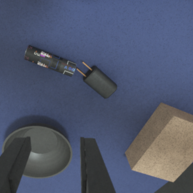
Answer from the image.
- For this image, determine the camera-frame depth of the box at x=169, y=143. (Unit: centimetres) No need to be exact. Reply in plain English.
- Around 31 centimeters.
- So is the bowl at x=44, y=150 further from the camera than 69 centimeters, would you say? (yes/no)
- No
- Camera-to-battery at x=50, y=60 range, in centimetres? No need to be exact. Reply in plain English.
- 24 centimeters from the camera.
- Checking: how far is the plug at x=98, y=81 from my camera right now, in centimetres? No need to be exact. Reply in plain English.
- 26 centimeters or so.
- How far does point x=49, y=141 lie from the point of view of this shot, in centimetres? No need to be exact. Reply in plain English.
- 32 centimeters from the camera.
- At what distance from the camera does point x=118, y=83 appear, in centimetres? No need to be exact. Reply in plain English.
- 29 centimeters from the camera.
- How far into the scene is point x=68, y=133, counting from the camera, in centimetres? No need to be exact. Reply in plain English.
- It's about 32 centimeters away.
